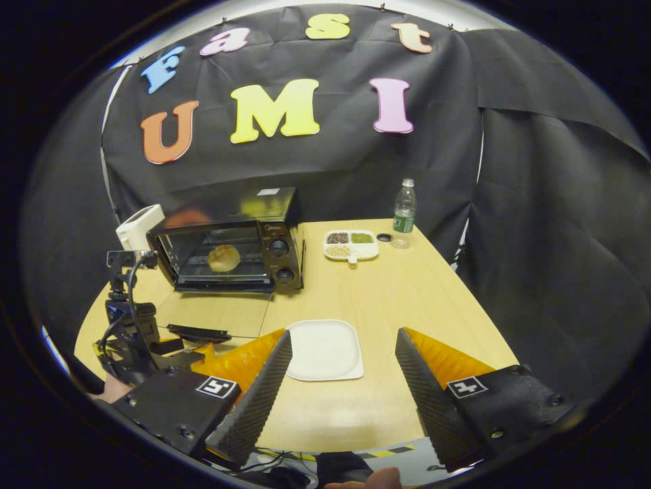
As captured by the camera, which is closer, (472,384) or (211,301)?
(472,384)

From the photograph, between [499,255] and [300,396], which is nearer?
[300,396]

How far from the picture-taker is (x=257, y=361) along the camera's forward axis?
0.099 m

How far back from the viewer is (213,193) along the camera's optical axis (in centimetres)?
81.6

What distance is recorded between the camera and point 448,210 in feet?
2.881

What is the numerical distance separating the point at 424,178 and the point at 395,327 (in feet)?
2.407

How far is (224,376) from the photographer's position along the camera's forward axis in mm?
80

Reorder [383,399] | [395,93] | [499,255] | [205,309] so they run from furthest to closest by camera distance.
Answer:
1. [499,255]
2. [395,93]
3. [205,309]
4. [383,399]

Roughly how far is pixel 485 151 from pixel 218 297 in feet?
3.884

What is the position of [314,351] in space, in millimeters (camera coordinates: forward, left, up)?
(336, 23, -211)

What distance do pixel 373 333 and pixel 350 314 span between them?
2.71 inches

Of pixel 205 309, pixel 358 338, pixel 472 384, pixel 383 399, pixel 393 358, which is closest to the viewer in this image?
pixel 472 384

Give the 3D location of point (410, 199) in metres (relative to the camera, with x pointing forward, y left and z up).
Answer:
(0.538, -0.226, 0.139)

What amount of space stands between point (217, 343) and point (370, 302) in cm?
32.9

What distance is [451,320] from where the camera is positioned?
35.5 cm

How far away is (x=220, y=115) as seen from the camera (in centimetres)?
65.6

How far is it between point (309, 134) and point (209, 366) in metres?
0.858

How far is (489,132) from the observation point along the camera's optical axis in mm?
623

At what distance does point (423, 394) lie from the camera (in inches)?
2.91

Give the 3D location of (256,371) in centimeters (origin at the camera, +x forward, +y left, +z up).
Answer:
(8.9, 3.7, -7.4)

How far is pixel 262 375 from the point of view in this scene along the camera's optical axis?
0.086 m

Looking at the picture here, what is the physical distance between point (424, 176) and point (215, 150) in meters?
0.890

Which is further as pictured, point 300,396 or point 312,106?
point 312,106
